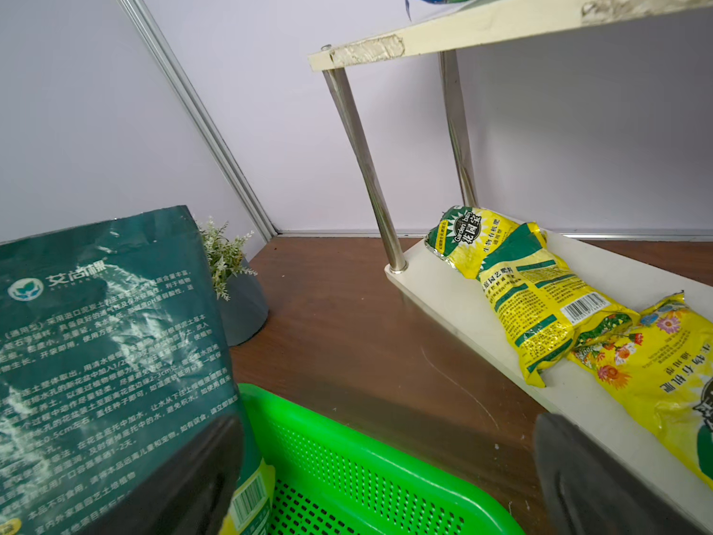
Since the yellow fertilizer bag seen at (555, 314) won't move, the green basket seen at (349, 486) must go to the right in the image to meet it.
The way the green basket seen at (349, 486) must go, vertically in the frame, to land at the yellow fertilizer bag seen at (555, 314) is up.
